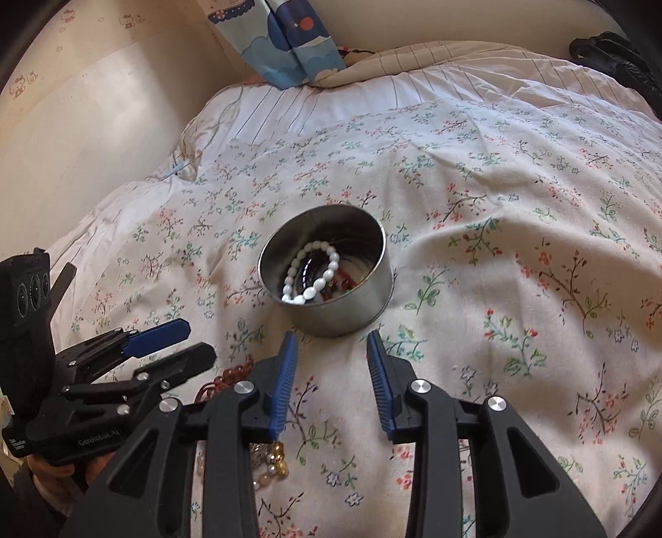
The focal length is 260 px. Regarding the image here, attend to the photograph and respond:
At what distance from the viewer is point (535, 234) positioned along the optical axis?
0.133 meters

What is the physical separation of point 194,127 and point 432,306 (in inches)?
34.73

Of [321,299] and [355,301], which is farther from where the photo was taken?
[321,299]

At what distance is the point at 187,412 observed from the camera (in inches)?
2.57

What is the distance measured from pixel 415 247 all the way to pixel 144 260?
41.9 cm

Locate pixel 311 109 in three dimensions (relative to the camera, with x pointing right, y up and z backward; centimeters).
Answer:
(-6.0, 47.9, -61.1)

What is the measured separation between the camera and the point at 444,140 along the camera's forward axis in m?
0.276

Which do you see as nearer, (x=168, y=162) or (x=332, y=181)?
(x=332, y=181)

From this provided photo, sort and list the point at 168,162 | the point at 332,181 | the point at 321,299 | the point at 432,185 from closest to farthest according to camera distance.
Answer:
the point at 321,299, the point at 432,185, the point at 332,181, the point at 168,162

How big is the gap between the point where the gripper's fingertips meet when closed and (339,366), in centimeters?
4.4

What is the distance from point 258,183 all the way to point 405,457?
0.444 metres

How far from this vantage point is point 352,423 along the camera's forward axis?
134mm

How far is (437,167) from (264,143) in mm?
476

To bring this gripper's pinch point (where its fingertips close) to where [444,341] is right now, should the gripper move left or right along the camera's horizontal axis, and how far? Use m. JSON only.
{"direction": "right", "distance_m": 0.070}

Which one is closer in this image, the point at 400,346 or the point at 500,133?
the point at 400,346

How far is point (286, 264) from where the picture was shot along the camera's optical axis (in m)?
0.224

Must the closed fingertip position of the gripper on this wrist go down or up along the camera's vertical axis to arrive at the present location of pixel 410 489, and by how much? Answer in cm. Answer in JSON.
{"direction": "down", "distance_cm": 7.4}

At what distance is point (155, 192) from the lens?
1.563 ft

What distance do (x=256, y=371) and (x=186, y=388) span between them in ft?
0.462

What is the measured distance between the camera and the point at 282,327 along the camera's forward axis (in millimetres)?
210

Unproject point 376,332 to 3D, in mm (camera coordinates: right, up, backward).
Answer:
(20, -26, -116)

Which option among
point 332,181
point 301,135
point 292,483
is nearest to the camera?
point 292,483

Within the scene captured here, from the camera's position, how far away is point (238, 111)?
59.4cm

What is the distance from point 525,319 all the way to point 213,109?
3.025ft

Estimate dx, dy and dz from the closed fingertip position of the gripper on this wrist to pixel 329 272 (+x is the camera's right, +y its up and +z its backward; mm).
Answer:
(-3, 41, -67)

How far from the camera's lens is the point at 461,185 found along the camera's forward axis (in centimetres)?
20.0

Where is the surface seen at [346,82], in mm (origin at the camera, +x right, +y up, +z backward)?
(47, 641, -653)
